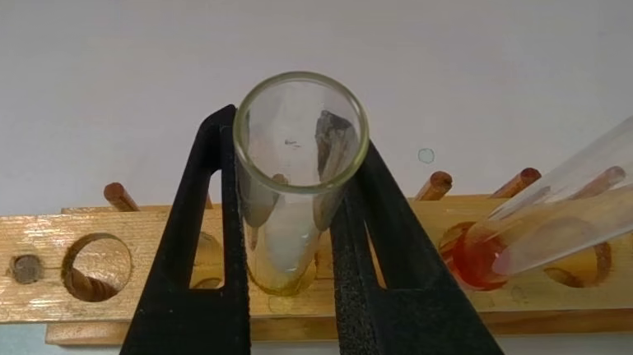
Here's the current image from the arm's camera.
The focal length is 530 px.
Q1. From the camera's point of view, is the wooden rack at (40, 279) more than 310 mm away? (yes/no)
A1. no

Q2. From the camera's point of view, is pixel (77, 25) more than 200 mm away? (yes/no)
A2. yes

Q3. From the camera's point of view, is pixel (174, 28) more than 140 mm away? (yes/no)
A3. yes

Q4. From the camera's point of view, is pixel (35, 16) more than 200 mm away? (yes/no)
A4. yes

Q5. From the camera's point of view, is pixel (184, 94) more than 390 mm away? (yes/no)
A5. no

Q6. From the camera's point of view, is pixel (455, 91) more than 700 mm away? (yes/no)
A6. no

